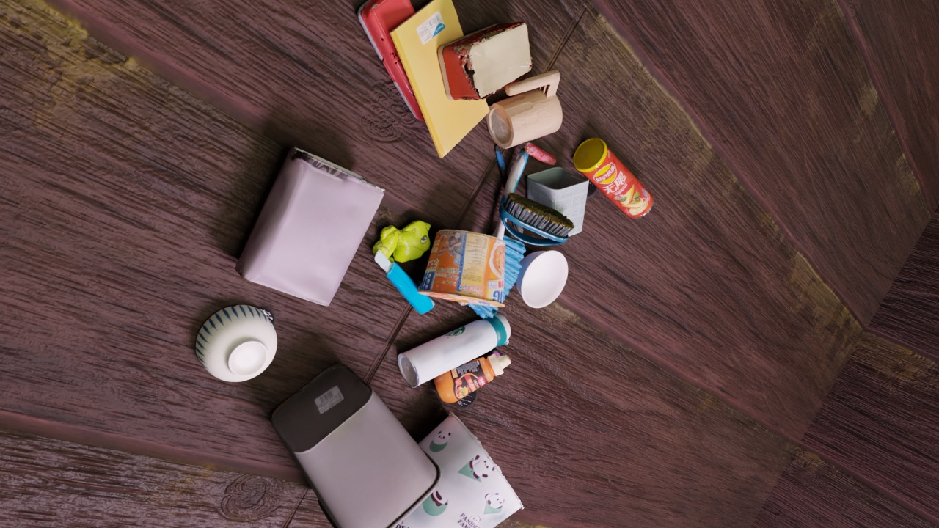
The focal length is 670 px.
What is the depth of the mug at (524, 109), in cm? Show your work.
Edge pixels: (487, 123), (559, 100)
True size parallel to the image plane ≈ 12.9 cm
Size in the image = sqrt((559 - 487)^2 + (123 - 100)^2) = 76 px
Depth = focal length * true size / size in the image = 670 * 12.9 / 76 = 113.7 cm
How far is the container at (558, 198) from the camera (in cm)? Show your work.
Edge pixels: (570, 171), (570, 236)
True size parallel to the image plane ≈ 12.3 cm
Size in the image = 236 - 171 = 65 px
Depth = focal length * true size / size in the image = 670 * 12.3 / 65 = 126.8 cm
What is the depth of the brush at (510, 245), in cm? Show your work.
Edge pixels: (500, 151), (466, 306)
True size parallel to the image plane ≈ 29.0 cm
Size in the image = sqrt((500 - 466)^2 + (306 - 151)^2) = 159 px
Depth = focal length * true size / size in the image = 670 * 29.0 / 159 = 122.2 cm
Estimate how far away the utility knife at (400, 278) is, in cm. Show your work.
Edge pixels: (374, 253), (430, 311)
True size parallel to the image plane ≈ 13.7 cm
Size in the image = sqrt((430 - 374)^2 + (311 - 253)^2) = 81 px
Depth = focal length * true size / size in the image = 670 * 13.7 / 81 = 113.3 cm
